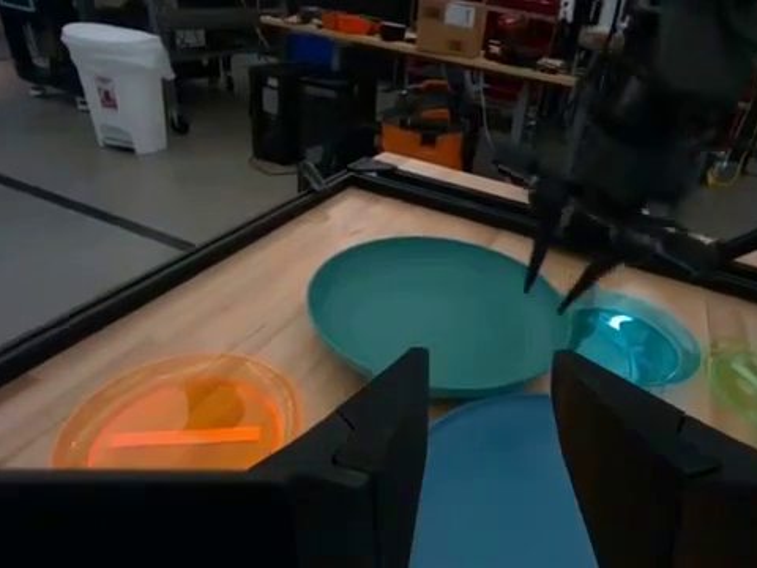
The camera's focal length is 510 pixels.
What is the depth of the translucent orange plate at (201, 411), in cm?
36.2
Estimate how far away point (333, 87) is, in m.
3.045
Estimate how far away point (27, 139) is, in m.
3.031
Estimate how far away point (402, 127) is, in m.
2.870
